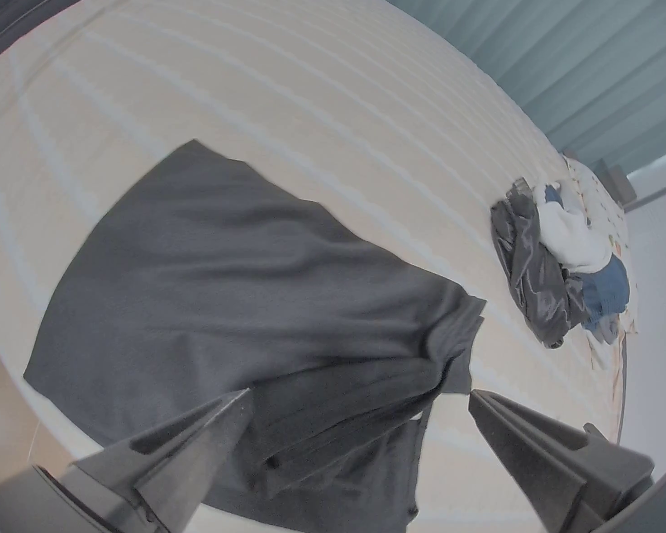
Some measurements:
Can you see whether point x=416, y=213 or point x=360, y=246 is farther from the camera? The farther one is point x=416, y=213.
I want to know how far point x=416, y=213 is from point x=437, y=311. (in cm) About 11.0 cm.
In this photo, does point x=230, y=242 lie less than 8.6 cm from the point the shot was taken from? Return a boolean. false
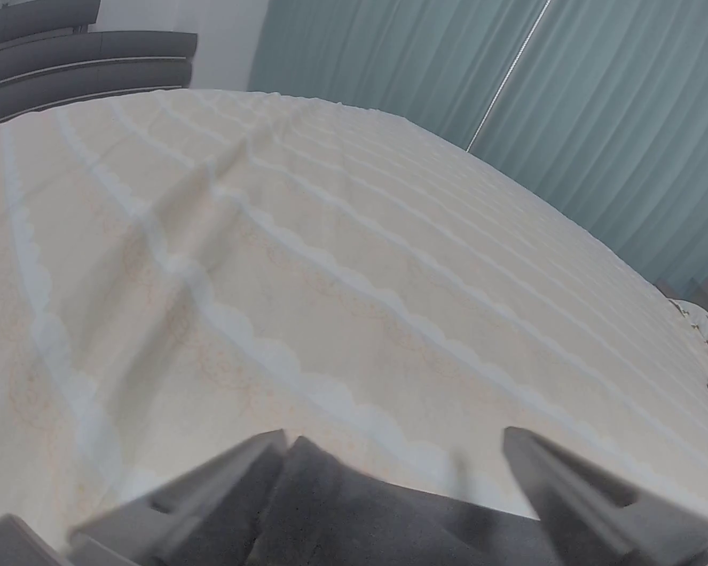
Can you see whether point x=476, y=407 or point x=494, y=127 is farther from the camera? The farther one is point x=494, y=127.
I want to know how far point x=276, y=62 is from point x=435, y=81. (in cm) About 109.6 cm.
In this photo, does point x=580, y=196 lie less than 60 cm from the point the shot was taken from? Return a boolean. false
